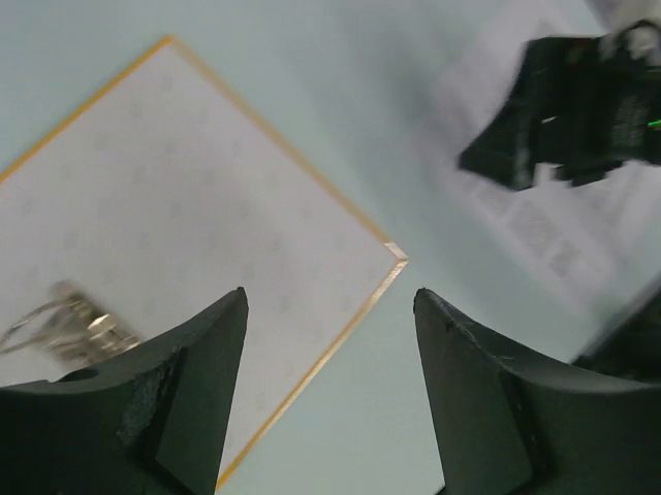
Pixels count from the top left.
Q: Could you estimate how far the folder at pixel (207,186) is from the camera?
A: ~0.366 metres
Q: Could you estimate how far the files at pixel (547,232) is from the camera?
A: ~0.462 metres
Q: Could you estimate how far the spot at (163,455) is from the camera?
A: ~0.076 metres
Q: Could you estimate how far the spot at (622,230) is from the camera?
A: ~0.490 metres
Q: Could you estimate how far the spot at (383,328) is from the camera?
A: ~0.398 metres
Q: Could you estimate how far the spot at (516,304) is from the camera?
A: ~0.442 metres
